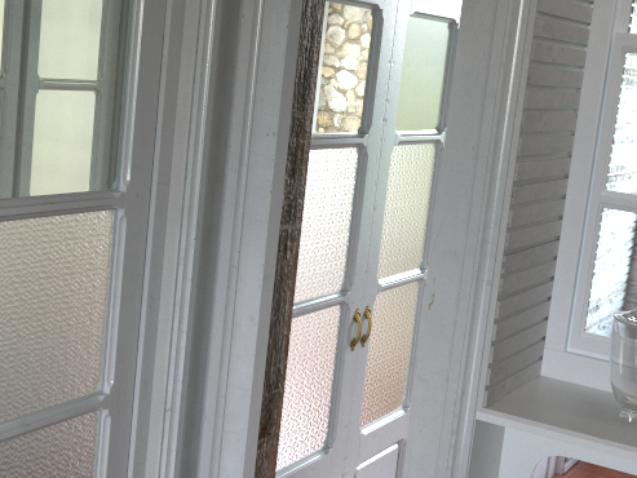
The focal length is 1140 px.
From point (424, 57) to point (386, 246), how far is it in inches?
22.4

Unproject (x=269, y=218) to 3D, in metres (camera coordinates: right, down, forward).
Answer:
(-0.10, -0.04, 2.42)

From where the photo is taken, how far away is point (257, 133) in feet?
7.90

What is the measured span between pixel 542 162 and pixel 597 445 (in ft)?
1.83

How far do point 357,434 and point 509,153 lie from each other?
147cm

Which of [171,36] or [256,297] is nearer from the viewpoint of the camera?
[171,36]

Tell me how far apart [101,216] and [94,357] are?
29 centimetres

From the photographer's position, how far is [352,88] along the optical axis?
3.02 m

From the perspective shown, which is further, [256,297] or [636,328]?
[256,297]

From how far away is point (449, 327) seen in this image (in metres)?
2.23

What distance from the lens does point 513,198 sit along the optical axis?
84.7 inches

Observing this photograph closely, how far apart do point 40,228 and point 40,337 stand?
0.69 feet

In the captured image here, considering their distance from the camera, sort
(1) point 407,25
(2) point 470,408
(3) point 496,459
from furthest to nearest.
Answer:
(1) point 407,25, (3) point 496,459, (2) point 470,408

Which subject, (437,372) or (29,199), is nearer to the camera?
(29,199)

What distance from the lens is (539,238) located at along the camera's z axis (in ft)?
7.63

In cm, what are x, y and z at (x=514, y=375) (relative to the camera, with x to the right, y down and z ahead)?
(40, 28, 235)

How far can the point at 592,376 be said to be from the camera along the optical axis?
2440 mm

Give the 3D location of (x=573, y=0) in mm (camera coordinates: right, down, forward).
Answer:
(506, -474, 2265)

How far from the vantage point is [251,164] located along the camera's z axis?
7.95 feet

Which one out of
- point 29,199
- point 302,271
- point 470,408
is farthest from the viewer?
point 302,271

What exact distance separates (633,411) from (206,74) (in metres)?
1.08

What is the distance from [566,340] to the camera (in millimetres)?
2468

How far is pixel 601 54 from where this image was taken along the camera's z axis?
7.77 ft
